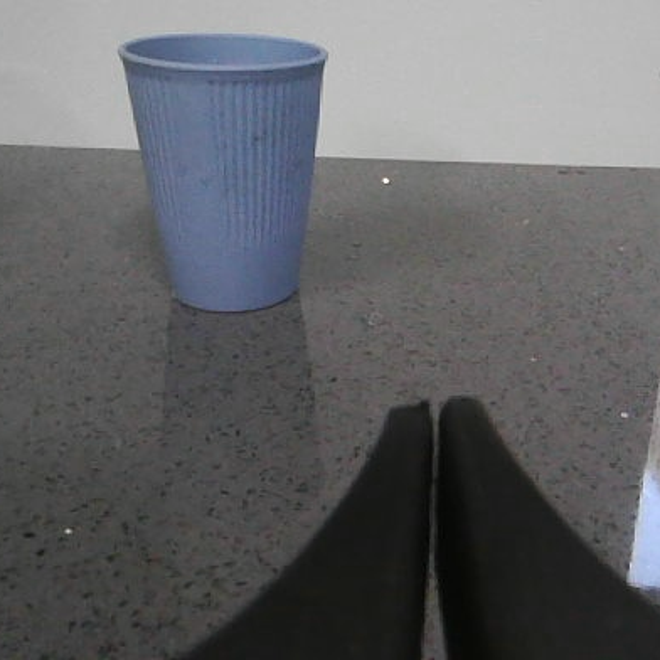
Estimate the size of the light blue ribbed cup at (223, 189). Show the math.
Actual span ≈ 12.3 cm
Edges: (223, 36), (223, 310)
Apparent span = 310 - 36 = 274 px
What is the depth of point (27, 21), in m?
0.54
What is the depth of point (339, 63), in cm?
57.1
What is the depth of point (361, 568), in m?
0.07
